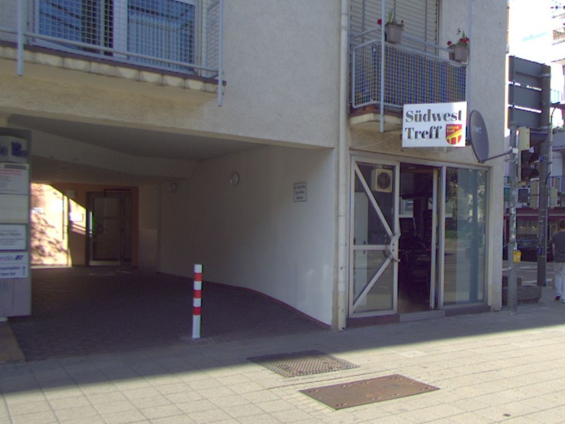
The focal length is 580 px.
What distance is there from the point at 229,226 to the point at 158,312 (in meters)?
3.23

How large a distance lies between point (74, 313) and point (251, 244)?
136 inches

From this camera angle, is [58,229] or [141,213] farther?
[58,229]

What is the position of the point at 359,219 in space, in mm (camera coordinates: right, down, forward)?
(1413, 134, 10487)

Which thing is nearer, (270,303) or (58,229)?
(270,303)

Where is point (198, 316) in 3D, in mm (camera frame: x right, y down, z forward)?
(-1216, 1471, 8708)

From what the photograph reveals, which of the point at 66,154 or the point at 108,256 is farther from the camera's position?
the point at 108,256

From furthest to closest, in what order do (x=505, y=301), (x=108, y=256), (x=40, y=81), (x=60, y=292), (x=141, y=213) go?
(x=108, y=256), (x=141, y=213), (x=505, y=301), (x=60, y=292), (x=40, y=81)

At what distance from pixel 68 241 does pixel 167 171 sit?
6603 millimetres

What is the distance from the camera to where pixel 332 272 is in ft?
28.2

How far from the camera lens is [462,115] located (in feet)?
26.3

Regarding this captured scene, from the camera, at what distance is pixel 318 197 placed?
354 inches

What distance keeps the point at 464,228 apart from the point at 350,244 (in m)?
2.10

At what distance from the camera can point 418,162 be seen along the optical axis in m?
10.4

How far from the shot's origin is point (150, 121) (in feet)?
23.7

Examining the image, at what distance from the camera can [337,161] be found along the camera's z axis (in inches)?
341

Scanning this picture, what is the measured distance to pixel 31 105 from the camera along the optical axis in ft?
21.7

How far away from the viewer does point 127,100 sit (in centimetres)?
714

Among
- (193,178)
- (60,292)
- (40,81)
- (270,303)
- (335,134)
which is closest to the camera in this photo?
(40,81)

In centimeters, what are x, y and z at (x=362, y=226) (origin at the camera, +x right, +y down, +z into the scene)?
(148, 26, 1053)

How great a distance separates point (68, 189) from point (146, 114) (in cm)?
1187

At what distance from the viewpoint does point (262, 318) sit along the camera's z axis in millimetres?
8834

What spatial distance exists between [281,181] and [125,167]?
403 centimetres
